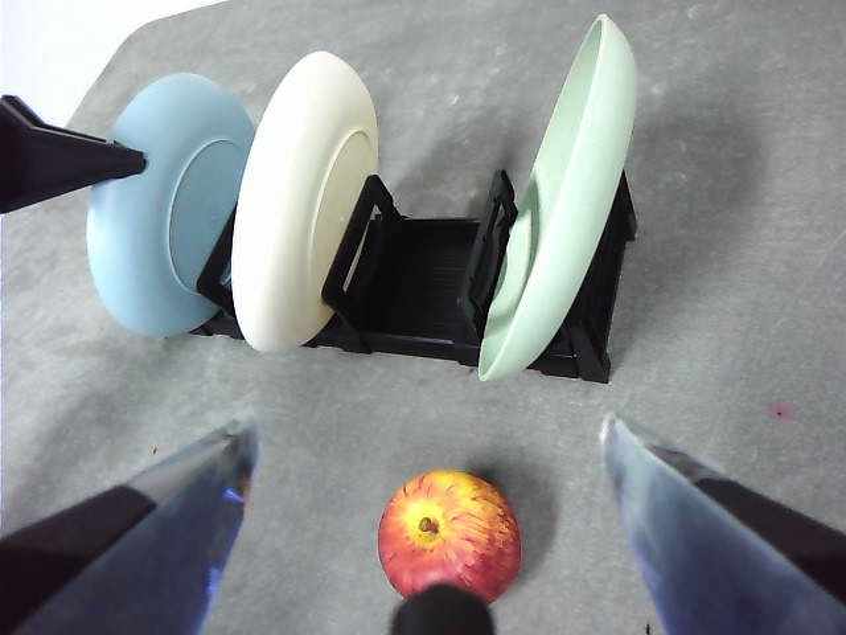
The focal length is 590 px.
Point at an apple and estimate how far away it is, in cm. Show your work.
Pixel: (447, 532)
Edge pixels: (378, 529), (519, 540)
Apparent span = √((519 - 378)² + (540 - 529)²) = 141 px
Actual span ≈ 7.4 cm
Depth = focal length × actual span / apparent span = 590 × 7.4 / 141 = 31.0 cm
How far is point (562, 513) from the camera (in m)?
0.34
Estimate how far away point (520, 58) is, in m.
0.55
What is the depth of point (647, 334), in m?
0.37
